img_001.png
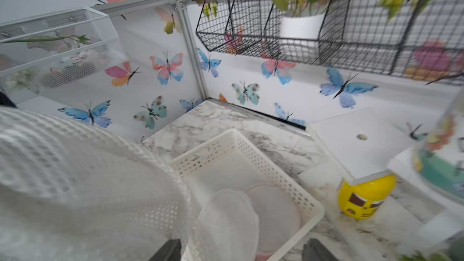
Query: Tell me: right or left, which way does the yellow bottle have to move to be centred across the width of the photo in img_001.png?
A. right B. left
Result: B.
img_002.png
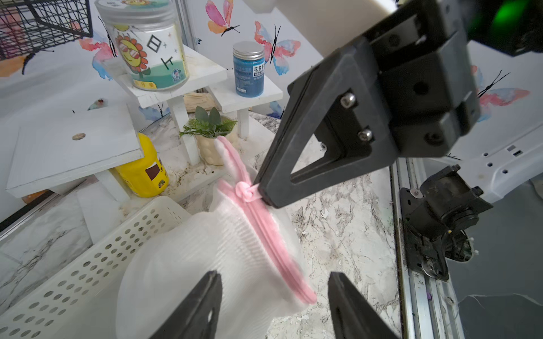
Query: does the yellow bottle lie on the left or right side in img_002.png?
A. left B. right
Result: A.
